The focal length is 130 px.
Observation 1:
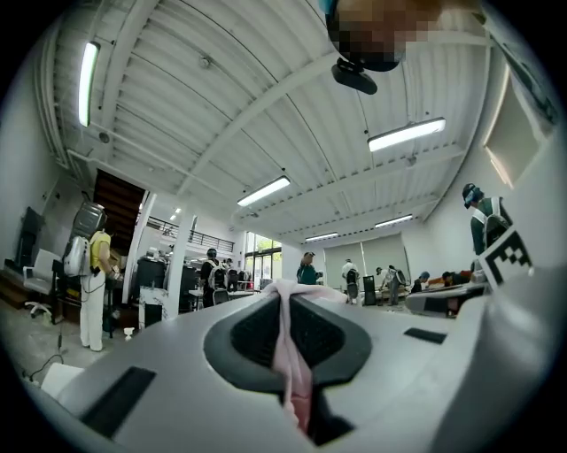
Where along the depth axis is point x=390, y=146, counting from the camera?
159 cm or so.
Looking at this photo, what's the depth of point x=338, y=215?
I'd say 390 cm.
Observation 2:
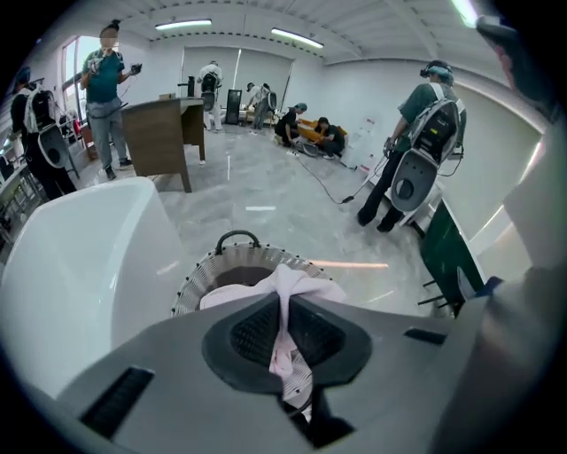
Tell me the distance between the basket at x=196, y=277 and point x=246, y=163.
168 cm or so.
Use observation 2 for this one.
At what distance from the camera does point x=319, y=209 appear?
The depth is 132 cm.
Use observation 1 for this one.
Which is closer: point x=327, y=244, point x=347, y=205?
Point x=347, y=205 is closer.
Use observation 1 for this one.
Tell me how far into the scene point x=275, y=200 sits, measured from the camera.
The depth is 313 cm.
